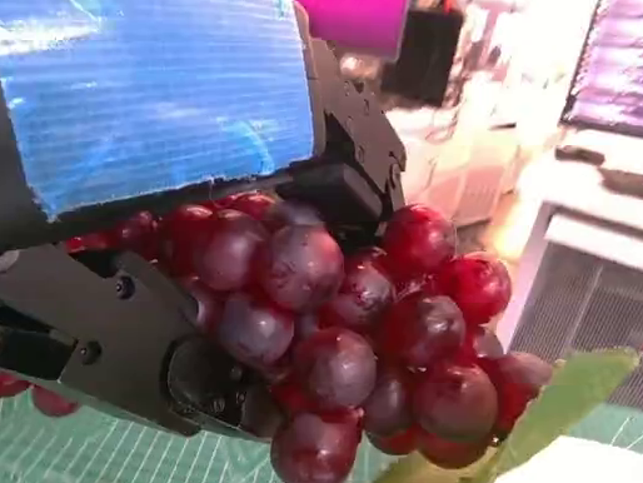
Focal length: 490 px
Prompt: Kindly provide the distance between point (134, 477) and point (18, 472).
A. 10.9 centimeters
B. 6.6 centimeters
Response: B.

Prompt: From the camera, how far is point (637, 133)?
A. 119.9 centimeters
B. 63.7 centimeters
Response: A.

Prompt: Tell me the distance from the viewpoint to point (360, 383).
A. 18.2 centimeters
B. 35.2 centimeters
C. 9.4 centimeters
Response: C.

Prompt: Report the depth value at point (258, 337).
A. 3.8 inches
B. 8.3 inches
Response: A.

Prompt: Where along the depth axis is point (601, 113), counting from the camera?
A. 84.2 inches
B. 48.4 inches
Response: B.

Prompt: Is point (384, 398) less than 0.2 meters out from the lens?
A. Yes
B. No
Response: A.

